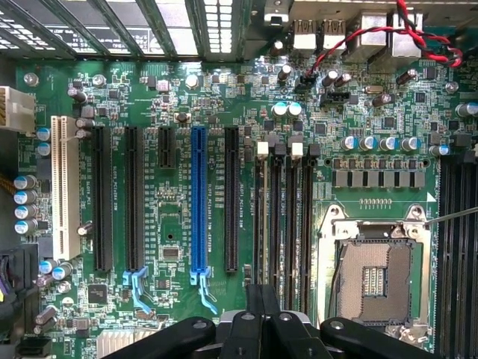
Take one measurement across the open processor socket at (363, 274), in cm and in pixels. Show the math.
Physical size: about 7.8 cm
Opposite edges: (318, 274), (429, 275)
Size in pixels = sqrt((429 - 318)^2 + (275 - 274)^2) = 111 px
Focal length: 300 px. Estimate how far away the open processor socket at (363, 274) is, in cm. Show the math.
Depth = focal length * physical size / size in pixels = 300 * 7.8 / 111 = 21.1 cm
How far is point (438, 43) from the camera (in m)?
0.187
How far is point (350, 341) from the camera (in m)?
0.086
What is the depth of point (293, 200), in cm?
19.3
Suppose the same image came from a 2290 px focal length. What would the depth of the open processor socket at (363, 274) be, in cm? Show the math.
Depth = focal length * physical size / size in pixels = 2290 * 7.8 / 111 = 160.9 cm
